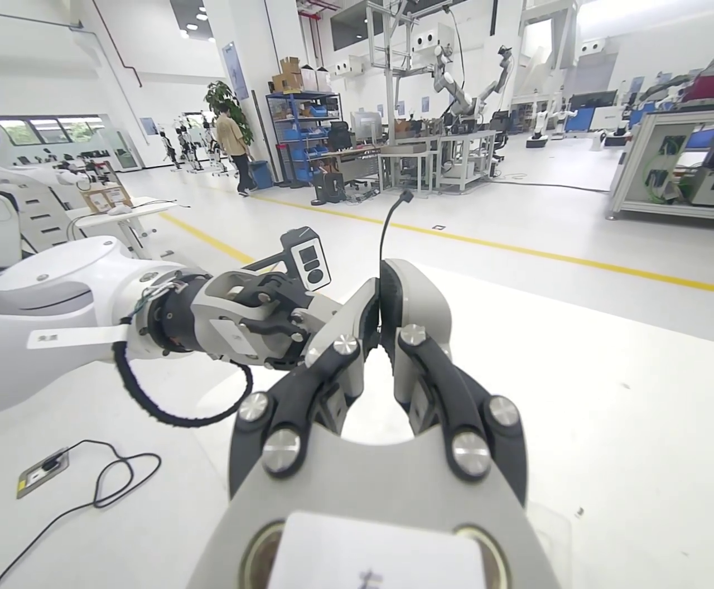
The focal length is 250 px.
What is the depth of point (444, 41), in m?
3.54
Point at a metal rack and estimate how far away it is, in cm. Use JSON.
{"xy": [293, 146], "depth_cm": 473.9}
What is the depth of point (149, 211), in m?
1.99
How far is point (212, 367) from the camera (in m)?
1.30
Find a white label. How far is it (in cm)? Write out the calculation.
Pixel: (321, 551)
Endpoints: (278, 550), (479, 550)
Span in the image = 479 - 278 = 201 px
Real span ≈ 3.6 cm
Depth = focal length · real span / span in the image = 250 · 3.6 / 201 = 4.5 cm
